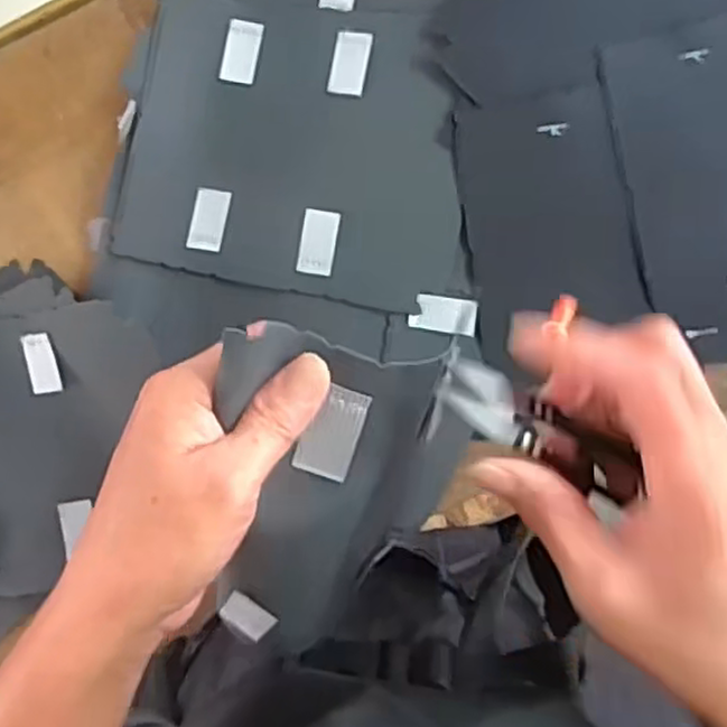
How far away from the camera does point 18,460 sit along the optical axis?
470 millimetres

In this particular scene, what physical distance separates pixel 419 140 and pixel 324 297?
0.106 metres

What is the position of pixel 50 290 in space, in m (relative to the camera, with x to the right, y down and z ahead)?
(-0.187, -0.044, 0.440)

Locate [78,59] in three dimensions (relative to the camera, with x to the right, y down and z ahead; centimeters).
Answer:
(-17.8, -19.0, 44.4)

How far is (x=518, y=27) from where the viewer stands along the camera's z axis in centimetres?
41.7

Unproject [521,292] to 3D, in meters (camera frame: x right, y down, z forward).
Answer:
(0.088, -0.043, 0.448)

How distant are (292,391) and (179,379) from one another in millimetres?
38

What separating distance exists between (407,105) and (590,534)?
265 millimetres

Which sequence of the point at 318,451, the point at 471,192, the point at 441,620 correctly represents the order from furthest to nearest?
the point at 471,192, the point at 441,620, the point at 318,451

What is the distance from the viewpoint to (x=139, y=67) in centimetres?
42.6

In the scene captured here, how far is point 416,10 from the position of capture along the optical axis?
0.420 metres

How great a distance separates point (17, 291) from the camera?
1.473ft

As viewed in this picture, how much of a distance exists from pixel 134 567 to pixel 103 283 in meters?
0.260

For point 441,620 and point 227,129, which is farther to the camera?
point 227,129

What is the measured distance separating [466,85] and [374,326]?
147 millimetres

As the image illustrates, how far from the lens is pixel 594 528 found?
0.850 ft

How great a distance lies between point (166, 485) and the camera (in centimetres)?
23.7

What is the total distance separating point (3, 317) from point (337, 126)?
0.235 m

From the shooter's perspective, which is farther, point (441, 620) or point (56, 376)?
point (56, 376)

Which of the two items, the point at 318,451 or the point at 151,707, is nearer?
the point at 318,451

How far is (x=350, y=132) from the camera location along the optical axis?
1.422ft

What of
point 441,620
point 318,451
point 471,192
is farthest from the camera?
point 471,192

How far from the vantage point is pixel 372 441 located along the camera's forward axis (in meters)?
0.284
